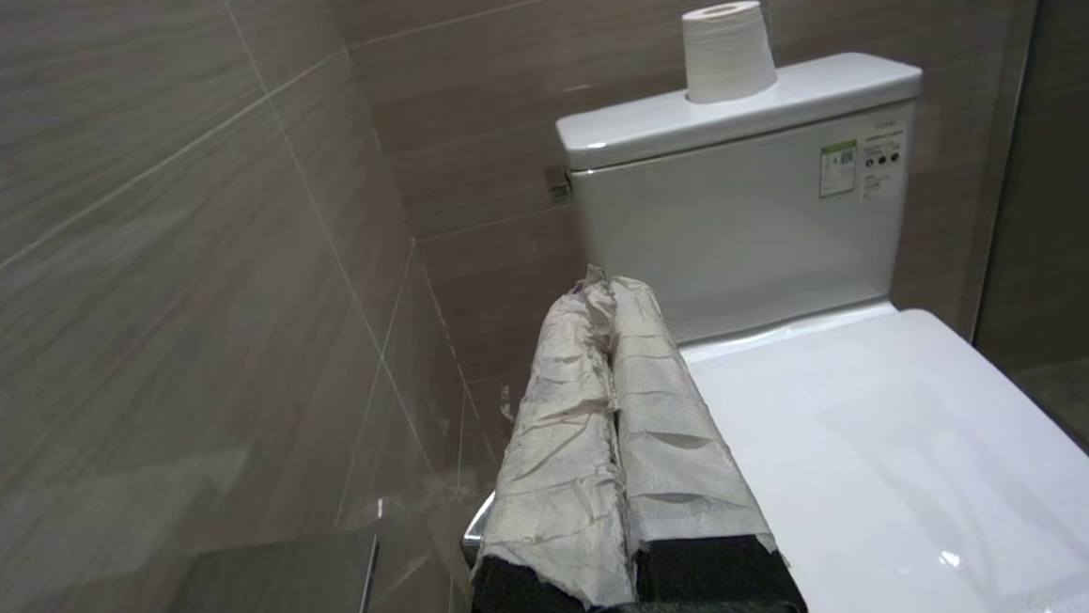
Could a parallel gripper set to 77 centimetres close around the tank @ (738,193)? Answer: yes
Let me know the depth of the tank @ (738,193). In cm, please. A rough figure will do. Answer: 74 centimetres
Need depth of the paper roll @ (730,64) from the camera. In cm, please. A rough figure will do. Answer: 74 centimetres
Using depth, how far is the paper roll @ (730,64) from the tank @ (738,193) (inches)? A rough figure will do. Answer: 6 inches
